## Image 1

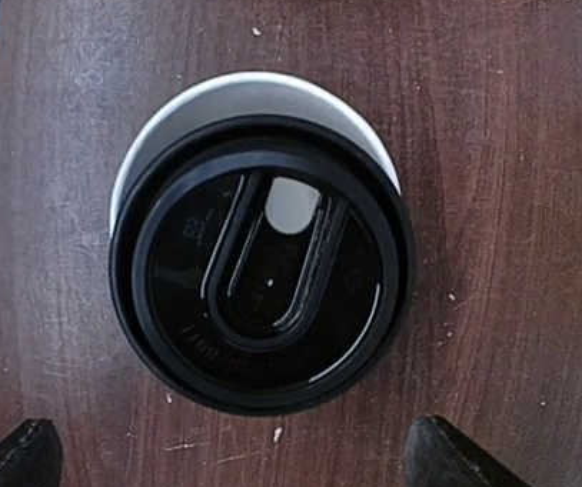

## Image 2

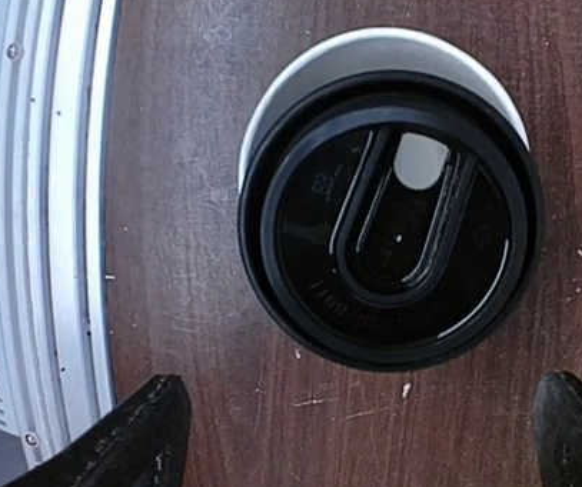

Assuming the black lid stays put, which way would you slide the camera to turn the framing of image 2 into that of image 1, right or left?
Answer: Right.
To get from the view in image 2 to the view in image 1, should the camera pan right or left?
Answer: Right.
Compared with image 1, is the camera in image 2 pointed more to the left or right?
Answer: Left.
